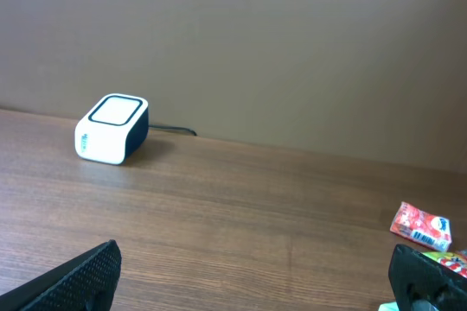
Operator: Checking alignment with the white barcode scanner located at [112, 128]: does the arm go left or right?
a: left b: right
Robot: a: left
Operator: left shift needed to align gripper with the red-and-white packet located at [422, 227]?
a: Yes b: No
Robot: b: No
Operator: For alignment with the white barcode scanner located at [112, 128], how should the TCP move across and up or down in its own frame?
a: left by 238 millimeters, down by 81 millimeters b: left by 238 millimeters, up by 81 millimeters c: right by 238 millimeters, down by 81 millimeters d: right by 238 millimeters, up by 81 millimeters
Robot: a: left by 238 millimeters, down by 81 millimeters
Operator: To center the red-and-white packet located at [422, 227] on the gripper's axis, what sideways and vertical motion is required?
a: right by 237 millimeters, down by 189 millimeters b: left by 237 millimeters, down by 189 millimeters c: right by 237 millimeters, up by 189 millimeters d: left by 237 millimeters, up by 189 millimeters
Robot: a: right by 237 millimeters, down by 189 millimeters
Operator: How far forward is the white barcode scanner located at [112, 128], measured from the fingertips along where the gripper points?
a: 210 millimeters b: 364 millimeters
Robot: b: 364 millimeters
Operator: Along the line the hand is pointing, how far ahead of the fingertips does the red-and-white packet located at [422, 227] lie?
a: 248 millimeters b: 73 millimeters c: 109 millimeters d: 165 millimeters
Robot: a: 248 millimeters
